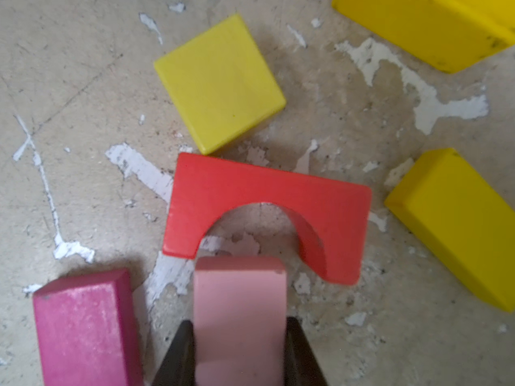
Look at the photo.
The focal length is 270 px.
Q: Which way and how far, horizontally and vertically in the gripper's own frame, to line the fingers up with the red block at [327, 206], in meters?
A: Move 0.030 meters right and 0.044 meters up.
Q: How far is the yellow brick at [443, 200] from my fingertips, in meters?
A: 0.091 meters away.
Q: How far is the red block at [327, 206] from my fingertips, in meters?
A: 0.054 meters away.
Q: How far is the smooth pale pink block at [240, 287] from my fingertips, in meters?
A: 0.022 meters away.
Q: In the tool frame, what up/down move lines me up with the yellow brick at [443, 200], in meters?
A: It's 0.036 meters up.
